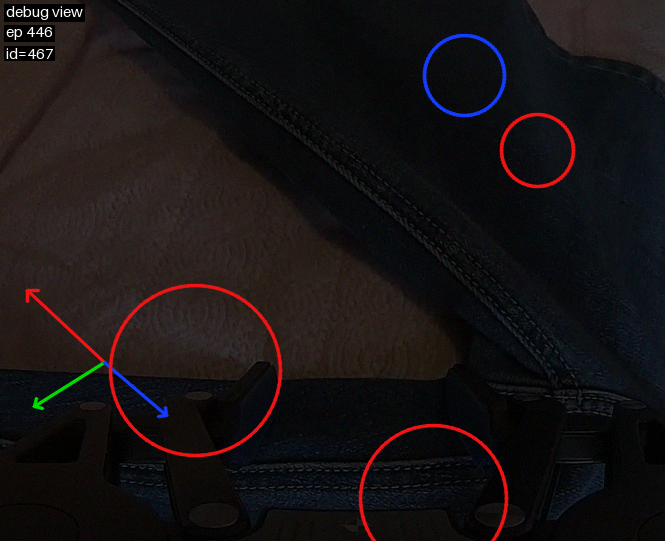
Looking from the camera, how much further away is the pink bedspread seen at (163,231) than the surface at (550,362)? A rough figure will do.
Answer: 63 millimeters.
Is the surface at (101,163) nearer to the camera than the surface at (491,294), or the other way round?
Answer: The surface at (491,294).
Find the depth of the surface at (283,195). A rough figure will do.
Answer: 208 millimeters.
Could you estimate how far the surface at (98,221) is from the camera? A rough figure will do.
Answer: 206 millimeters.
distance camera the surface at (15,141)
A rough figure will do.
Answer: 215 millimeters.
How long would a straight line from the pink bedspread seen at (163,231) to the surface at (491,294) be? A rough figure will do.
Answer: 140 millimeters.
